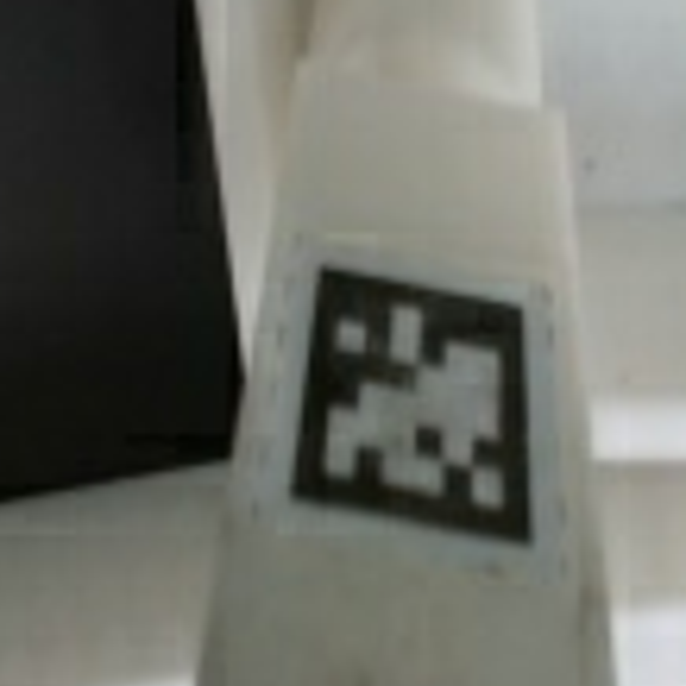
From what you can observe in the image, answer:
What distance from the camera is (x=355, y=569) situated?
0.249 ft

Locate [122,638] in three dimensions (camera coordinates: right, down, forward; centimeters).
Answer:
(-3.9, 3.0, 17.8)

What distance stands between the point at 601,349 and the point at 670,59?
2.6cm

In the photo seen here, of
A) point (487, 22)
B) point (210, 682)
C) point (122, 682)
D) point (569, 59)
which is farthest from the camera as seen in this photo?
point (122, 682)

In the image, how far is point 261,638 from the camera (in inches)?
2.84

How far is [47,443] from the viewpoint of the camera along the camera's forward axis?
196 mm

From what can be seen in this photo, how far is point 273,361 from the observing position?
88 mm

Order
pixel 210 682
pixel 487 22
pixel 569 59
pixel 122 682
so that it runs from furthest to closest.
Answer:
1. pixel 122 682
2. pixel 569 59
3. pixel 487 22
4. pixel 210 682

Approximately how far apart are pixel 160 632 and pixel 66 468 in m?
0.034

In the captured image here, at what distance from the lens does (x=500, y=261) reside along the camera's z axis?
0.321 feet

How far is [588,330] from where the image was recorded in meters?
0.151

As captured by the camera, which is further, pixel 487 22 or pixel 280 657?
pixel 487 22

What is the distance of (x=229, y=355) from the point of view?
0.182 metres

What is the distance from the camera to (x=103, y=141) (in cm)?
16.7

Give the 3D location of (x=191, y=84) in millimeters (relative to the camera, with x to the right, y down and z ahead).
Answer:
(-24, -23, 161)

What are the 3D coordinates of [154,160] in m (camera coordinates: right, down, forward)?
(-0.031, -0.017, 0.167)

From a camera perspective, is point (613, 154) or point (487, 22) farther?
point (613, 154)

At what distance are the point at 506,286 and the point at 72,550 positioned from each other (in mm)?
119

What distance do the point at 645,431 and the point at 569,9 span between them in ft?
0.121

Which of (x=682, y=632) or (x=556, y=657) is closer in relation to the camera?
(x=556, y=657)

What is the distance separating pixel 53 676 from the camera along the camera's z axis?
0.586 feet

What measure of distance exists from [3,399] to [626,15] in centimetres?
12.0

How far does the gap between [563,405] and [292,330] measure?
0.081ft
